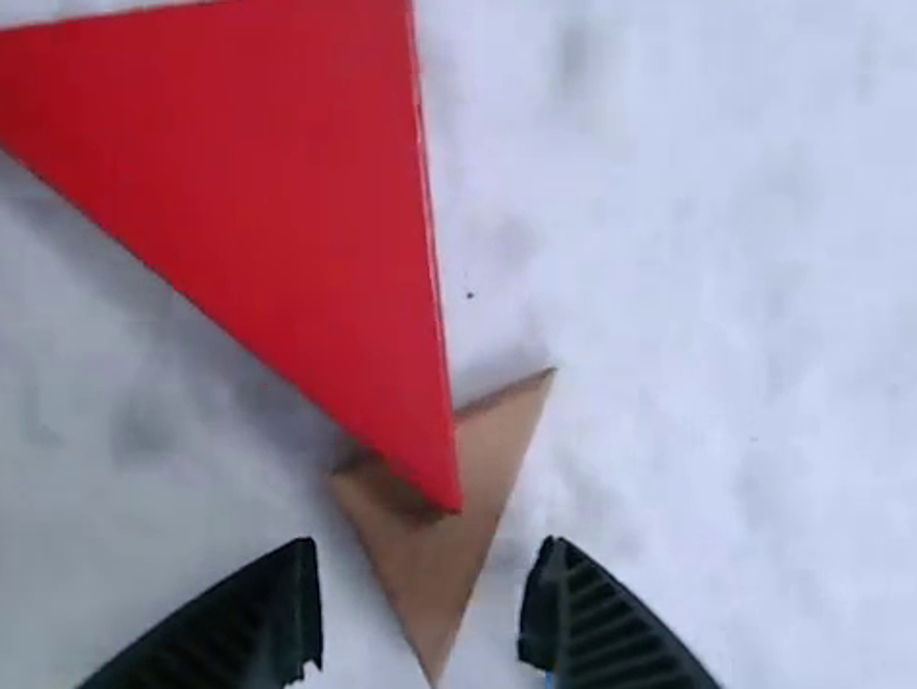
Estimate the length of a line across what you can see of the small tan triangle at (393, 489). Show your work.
Physical size ≈ 2.5 cm
Edges: (337, 468), (496, 529)
Apparent size = √((496 - 337)² + (529 - 468)²) = 170 px
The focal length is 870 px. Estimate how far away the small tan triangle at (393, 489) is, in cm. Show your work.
Depth = focal length × physical size / apparent size = 870 × 2.5 / 170 = 12.8 cm
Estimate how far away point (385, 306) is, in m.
0.12
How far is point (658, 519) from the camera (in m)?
0.13
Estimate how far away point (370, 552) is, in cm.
12.8
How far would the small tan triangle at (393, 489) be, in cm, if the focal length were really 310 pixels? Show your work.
Depth = focal length × physical size / apparent size = 310 × 2.5 / 170 = 4.6 cm
